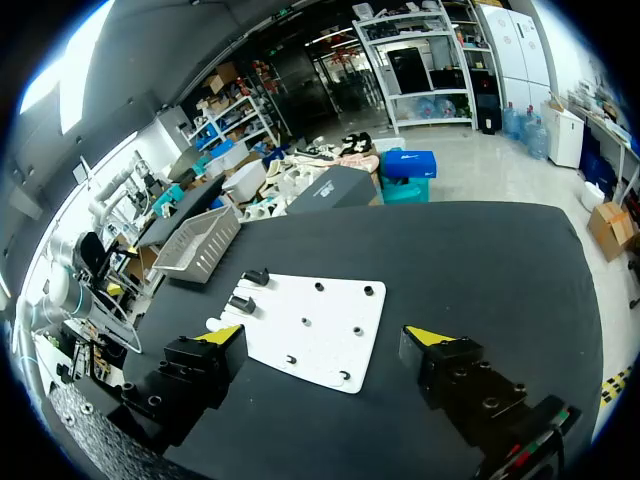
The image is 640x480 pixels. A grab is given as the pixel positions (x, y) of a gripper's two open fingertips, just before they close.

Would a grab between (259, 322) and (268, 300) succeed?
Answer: No

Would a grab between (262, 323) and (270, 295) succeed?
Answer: No

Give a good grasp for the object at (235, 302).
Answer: [[237, 321], [252, 292]]

